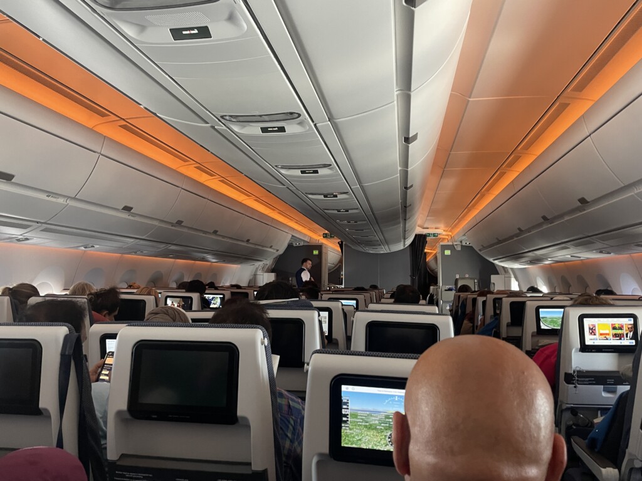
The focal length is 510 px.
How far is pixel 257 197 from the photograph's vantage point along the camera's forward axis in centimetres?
1581

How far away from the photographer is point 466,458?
0.89m

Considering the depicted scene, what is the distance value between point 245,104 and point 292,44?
123 cm

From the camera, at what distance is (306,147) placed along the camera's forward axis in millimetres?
5898

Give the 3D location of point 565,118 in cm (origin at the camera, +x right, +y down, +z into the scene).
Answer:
(388, -194, 812)

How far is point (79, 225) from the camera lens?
29.9 feet

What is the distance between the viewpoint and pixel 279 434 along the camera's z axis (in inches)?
89.7

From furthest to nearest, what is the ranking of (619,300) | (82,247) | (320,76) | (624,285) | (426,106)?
1. (624,285)
2. (82,247)
3. (619,300)
4. (426,106)
5. (320,76)

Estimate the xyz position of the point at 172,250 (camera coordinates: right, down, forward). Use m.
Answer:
(-4.17, 0.29, 14.32)

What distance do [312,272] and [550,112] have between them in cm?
1746

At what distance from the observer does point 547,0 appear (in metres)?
4.74

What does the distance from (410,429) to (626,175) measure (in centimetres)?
653

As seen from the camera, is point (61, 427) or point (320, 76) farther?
point (320, 76)

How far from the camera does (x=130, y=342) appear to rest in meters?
2.20

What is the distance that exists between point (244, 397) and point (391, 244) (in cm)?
1959

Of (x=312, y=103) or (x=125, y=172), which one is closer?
(x=312, y=103)

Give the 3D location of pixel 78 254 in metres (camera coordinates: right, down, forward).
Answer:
(-6.03, 0.35, 12.68)

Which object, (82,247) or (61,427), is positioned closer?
(61,427)

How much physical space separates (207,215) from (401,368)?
37.3 ft

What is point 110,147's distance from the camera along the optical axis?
7.85 meters

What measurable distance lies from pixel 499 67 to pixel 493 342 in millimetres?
5934

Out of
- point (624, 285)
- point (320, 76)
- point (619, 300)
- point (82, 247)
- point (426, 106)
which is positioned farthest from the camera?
point (624, 285)

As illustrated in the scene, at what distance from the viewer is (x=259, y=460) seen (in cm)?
207
